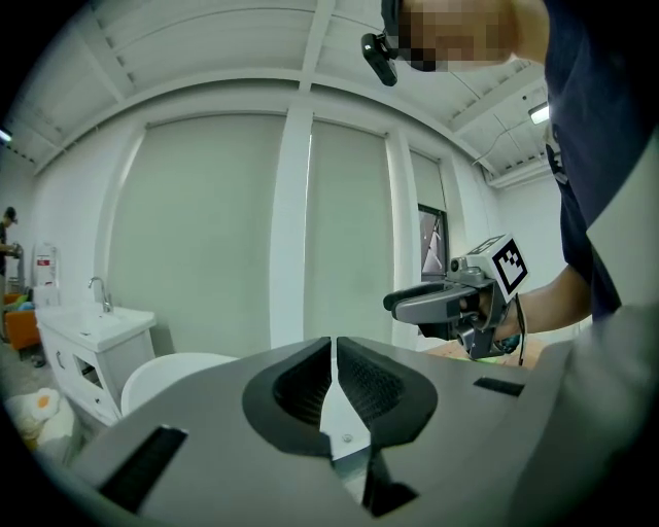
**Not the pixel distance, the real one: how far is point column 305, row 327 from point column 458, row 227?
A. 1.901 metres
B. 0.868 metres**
A

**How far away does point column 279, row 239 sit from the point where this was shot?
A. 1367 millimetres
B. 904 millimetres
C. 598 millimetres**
B

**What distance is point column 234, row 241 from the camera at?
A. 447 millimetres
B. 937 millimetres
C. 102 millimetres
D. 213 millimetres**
B

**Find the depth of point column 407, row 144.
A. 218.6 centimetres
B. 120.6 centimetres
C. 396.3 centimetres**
B

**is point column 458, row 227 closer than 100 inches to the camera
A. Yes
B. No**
A

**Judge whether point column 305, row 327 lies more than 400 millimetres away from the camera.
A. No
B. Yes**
B

